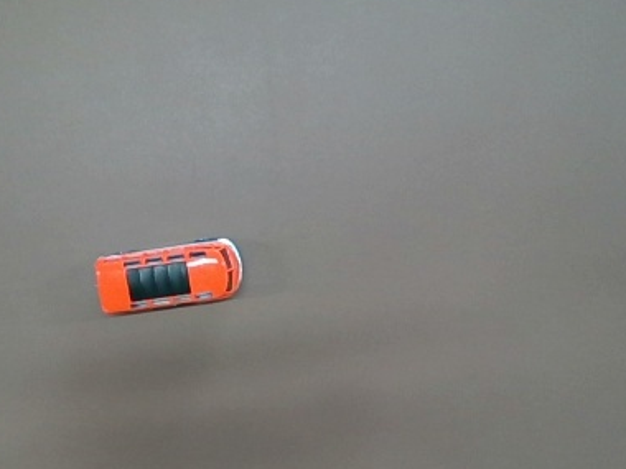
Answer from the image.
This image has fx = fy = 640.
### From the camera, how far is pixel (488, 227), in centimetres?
Depth: 59.6 centimetres.

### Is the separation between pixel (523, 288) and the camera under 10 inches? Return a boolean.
False

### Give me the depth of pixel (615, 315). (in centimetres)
The camera is 61.5 centimetres from pixel (615, 315).

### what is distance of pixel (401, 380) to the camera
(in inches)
It's about 23.4 inches away.

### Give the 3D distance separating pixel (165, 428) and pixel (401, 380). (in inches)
Estimated: 8.8 inches.

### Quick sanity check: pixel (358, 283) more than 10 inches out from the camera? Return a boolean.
True

